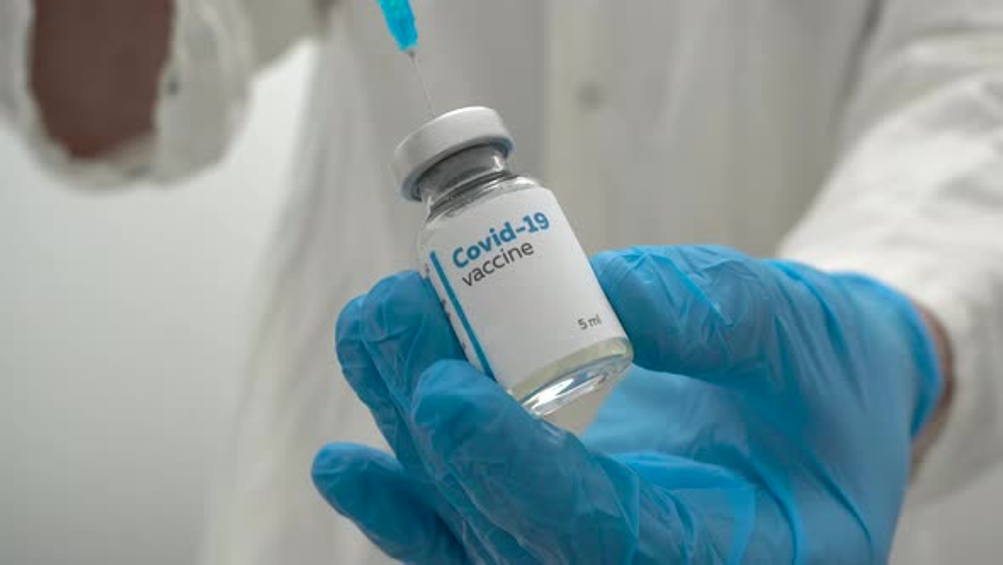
1. Is the vaccine vial near (509, 264) at less than 500 mm from the camera?
(a) Yes
(b) No
a
2. Is the separation between the point at (493, 402) and the camera under 100 mm?
(a) No
(b) Yes
a
3. Checking: how far is the point at (828, 315) from my camera right now?
(a) 270 mm
(b) 1807 mm
(c) 959 mm
(d) 508 mm
a
4. Checking: how far is the metal crimp cap from my camera right now?
(a) 51 mm
(b) 221 mm
(c) 106 mm
b
5. Quick sanity check: the syringe needle more than 500 mm out from the camera?
(a) No
(b) Yes
a
